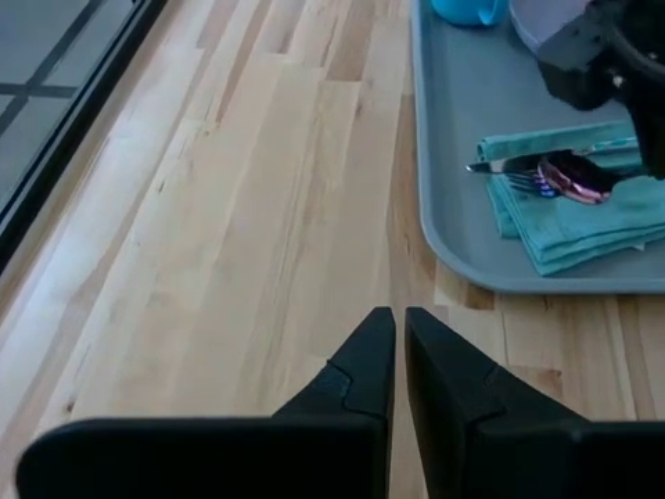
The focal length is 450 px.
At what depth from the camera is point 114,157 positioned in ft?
1.49

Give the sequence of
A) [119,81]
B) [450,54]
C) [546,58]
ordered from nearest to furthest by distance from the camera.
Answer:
[546,58], [450,54], [119,81]

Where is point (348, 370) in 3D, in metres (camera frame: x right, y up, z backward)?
(0.003, -0.020, -0.072)

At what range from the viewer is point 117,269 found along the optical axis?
382 millimetres

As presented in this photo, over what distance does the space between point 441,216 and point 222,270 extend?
0.603 feet

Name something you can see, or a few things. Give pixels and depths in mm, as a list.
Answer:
- folded teal napkin [637,208]: 338 mm
- fork [529,183]: 358 mm
- spoon [575,176]: 350 mm

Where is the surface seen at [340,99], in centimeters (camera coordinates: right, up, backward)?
(0.9, 15.3, -45.9)

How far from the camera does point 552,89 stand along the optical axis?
27.4 cm

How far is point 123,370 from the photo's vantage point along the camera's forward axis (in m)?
0.34

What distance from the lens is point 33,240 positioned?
41.0 cm

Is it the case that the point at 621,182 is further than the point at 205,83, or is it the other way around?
the point at 205,83

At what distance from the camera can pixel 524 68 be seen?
0.45m

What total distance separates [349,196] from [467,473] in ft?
1.12

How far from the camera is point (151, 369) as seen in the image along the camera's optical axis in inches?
13.11

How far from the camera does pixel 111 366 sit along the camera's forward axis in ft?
1.11

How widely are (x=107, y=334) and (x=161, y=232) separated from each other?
0.312 ft

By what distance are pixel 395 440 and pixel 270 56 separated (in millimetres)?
423

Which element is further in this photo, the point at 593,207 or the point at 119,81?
the point at 119,81
